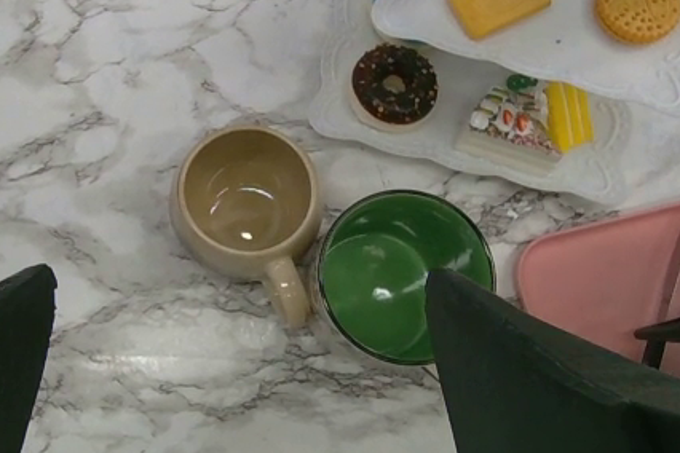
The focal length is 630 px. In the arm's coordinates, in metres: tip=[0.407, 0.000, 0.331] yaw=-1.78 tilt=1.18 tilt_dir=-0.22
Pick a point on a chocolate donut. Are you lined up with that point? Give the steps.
Chocolate donut: pixel (395, 83)
Going straight down, the gripper lands at: (238, 362)
Error right in the picture ≈ 0.117 m
Error up in the picture ≈ 0.206 m
Picture right, in the arm's axes = (cos(yaw), sin(yaw)) = (cos(-1.78), sin(-1.78)) = (-0.208, -0.978)
Picture up, in the arm's axes = (-sin(yaw), cos(yaw)) = (0.978, -0.208)
Move = error right · picture right + error up · picture up = 0.117 · (-0.208, -0.978) + 0.206 · (0.978, -0.208) = (0.177, -0.157) m
Target = tip + move = (0.407, 0.000) + (0.177, -0.157) = (0.584, -0.157) m
Distance to move = √(0.177² + (-0.157)²) = 0.237 m
Lined up (within 0.02 m)? 0.237 ≥ 0.02, so no
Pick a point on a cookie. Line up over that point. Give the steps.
Cookie: pixel (639, 7)
Going straight down, the gripper lands at: (238, 362)
Error right in the picture ≈ 0.237 m
Error up in the picture ≈ 0.198 m
Picture right, in the arm's axes = (cos(yaw), sin(yaw)) = (cos(-1.78), sin(-1.78)) = (-0.208, -0.978)
Picture up, in the arm's axes = (-sin(yaw), cos(yaw)) = (0.978, -0.208)
Move = error right · picture right + error up · picture up = 0.237 · (-0.208, -0.978) + 0.198 · (0.978, -0.208) = (0.144, -0.273) m
Target = tip + move = (0.407, 0.000) + (0.144, -0.273) = (0.551, -0.273) m
Distance to move = √(0.144² + (-0.273)²) = 0.309 m
Lined up before moving (within 0.02 m)? 0.309 ≥ 0.02, so no
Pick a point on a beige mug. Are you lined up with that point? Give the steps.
Beige mug: pixel (246, 209)
Going straight down, the gripper lands at: (238, 362)
Error right in the picture ≈ 0.004 m
Error up in the picture ≈ 0.107 m
Picture right, in the arm's axes = (cos(yaw), sin(yaw)) = (cos(-1.78), sin(-1.78)) = (-0.208, -0.978)
Picture up, in the arm's axes = (-sin(yaw), cos(yaw)) = (0.978, -0.208)
Move = error right · picture right + error up · picture up = 0.004 · (-0.208, -0.978) + 0.107 · (0.978, -0.208) = (0.104, -0.026) m
Target = tip + move = (0.407, 0.000) + (0.104, -0.026) = (0.511, -0.026) m
Distance to move = √(0.104² + (-0.026)²) = 0.107 m
Lined up (within 0.02 m)? 0.107 ≥ 0.02, so no
